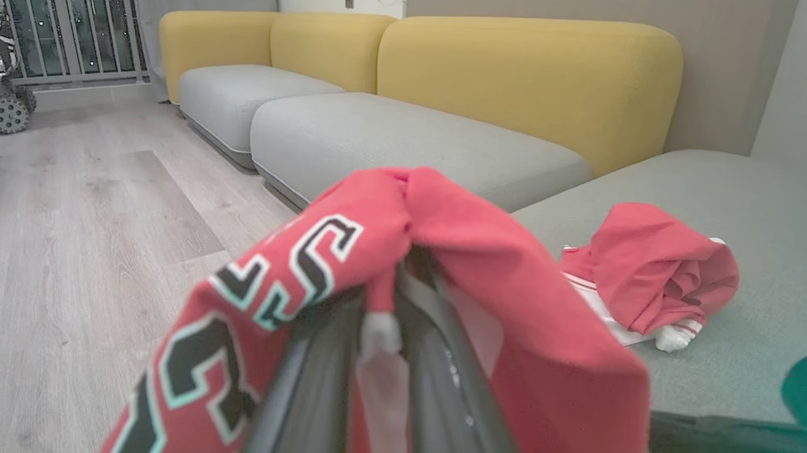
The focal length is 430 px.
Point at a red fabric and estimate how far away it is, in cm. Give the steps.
Position in the image: (662, 272)
Endpoints: (611, 313), (691, 229)
Apparent size = sqrt((691 - 611)**2 + (313 - 229)**2) = 116 px
True size ~ 12.3 cm
Depth = focal length * true size / apparent size = 430 * 12.3 / 116 = 45.6 cm
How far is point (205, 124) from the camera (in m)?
2.149
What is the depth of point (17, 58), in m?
2.475
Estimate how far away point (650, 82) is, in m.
1.127
